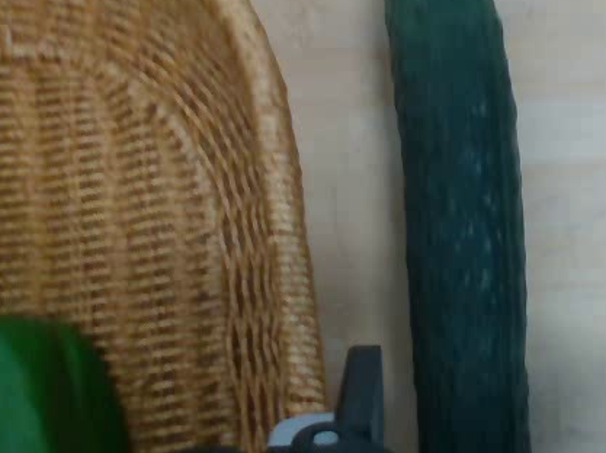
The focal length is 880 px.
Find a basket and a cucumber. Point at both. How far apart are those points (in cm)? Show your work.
Basket: pixel (134, 203), depth: about 30.7 cm
Cucumber: pixel (454, 100), depth: about 26.7 cm
Difference across the image: about 11.4 cm
Depth difference = 30.7 - 26.7 = 4.0 cm
Distance = sqrt(difference across the image^2 + depth difference^2) = sqrt(11.4^2 + 4.0^2) = 12.1 cm
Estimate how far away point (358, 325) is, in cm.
29.1
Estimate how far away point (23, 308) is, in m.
0.305
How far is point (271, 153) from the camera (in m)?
0.232
